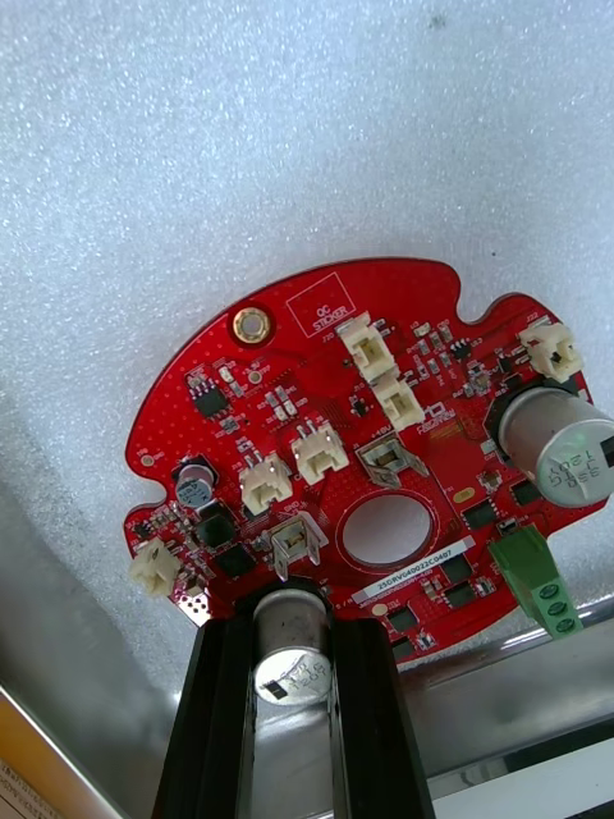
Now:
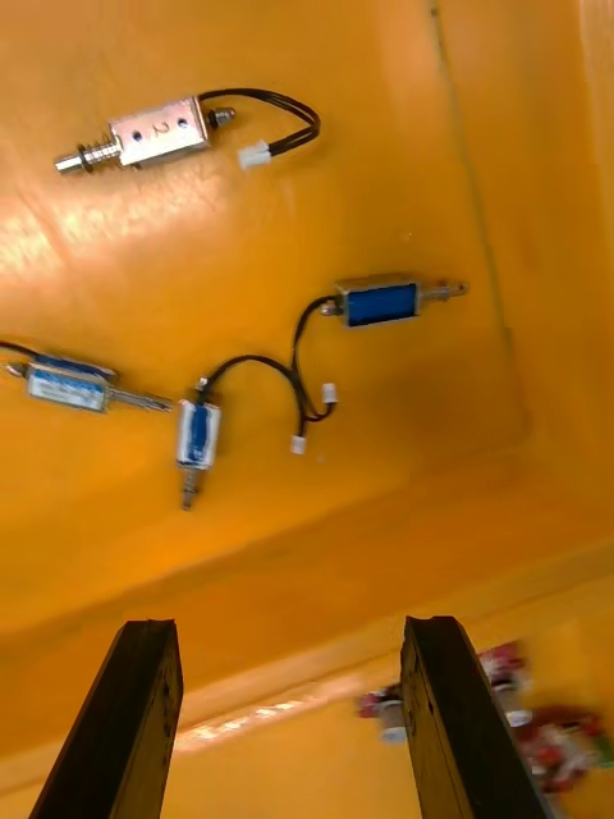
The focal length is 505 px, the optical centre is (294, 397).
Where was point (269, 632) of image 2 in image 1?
out of view
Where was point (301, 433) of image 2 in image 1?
out of view
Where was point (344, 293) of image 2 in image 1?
out of view
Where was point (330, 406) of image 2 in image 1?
out of view
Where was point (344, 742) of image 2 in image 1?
out of view
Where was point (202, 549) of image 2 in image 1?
out of view
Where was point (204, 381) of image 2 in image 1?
out of view
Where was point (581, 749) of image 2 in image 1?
out of view
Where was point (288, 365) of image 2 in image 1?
out of view
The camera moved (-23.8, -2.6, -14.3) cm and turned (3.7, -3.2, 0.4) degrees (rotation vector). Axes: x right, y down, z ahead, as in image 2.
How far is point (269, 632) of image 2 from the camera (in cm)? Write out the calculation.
Match in image 1: out of view, so can't triangulate
Depth by eye ≈ 19.1 cm
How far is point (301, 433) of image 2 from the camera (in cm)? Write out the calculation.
Match in image 1: out of view, so can't triangulate
Depth by eye ≈ 21.6 cm
